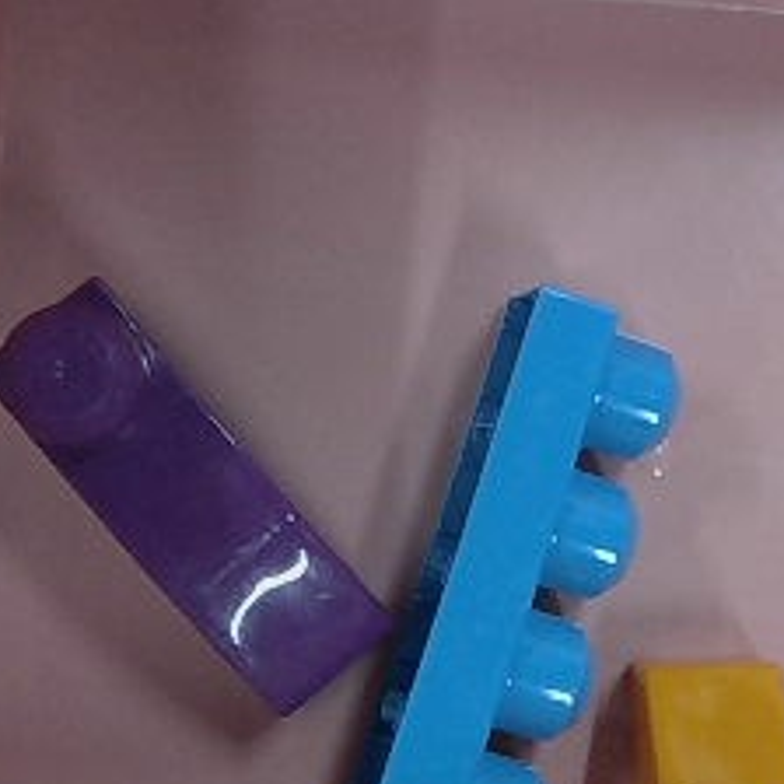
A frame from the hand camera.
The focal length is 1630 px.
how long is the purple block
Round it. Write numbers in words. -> ten centimetres
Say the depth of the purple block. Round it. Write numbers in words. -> thirty-one centimetres
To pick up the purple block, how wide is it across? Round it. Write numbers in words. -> three centimetres
